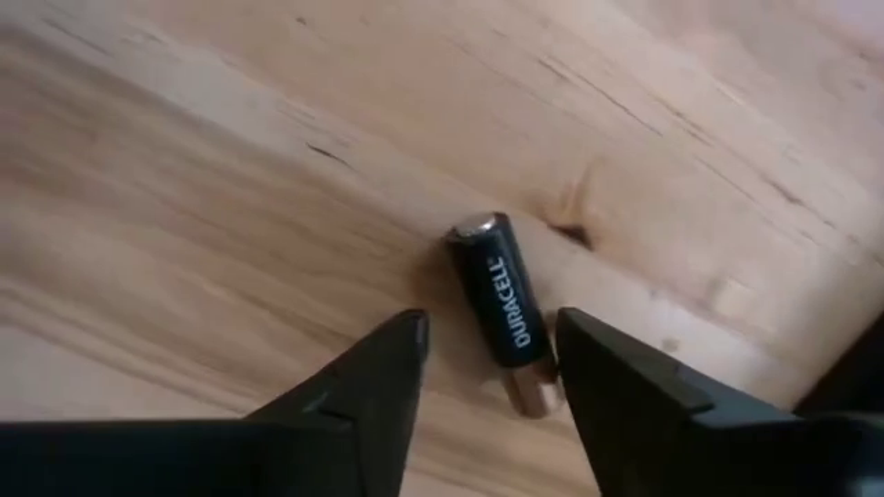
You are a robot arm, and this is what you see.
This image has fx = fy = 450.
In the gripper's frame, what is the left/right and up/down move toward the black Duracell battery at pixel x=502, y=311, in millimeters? right by 1 millimetre, up by 10 millimetres
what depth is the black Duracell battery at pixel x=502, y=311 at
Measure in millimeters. 96 millimetres
